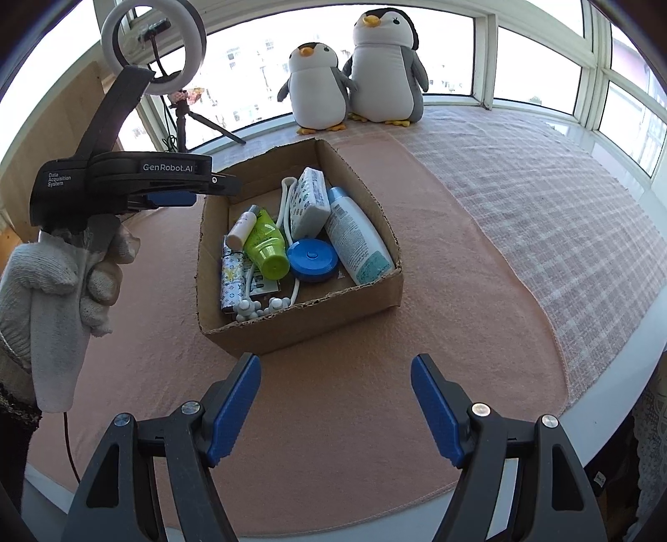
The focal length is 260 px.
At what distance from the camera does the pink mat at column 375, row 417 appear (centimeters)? 18.1 cm
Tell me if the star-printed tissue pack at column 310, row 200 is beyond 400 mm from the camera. No
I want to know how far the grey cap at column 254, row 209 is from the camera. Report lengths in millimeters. 283 mm
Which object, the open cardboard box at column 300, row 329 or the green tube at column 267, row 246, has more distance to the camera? The green tube
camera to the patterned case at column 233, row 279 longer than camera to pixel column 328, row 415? Yes
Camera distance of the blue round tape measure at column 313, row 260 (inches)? 9.4 in
